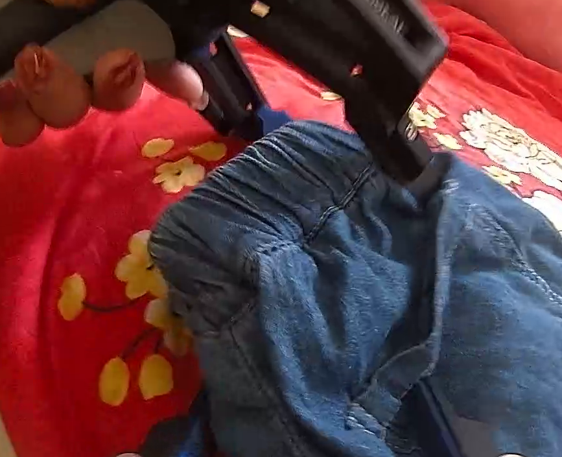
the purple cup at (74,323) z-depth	can't see any purple cup
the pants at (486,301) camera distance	116 millimeters
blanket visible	1
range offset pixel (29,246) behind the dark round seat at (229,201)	no dark round seat in view
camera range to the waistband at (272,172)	121 millimeters
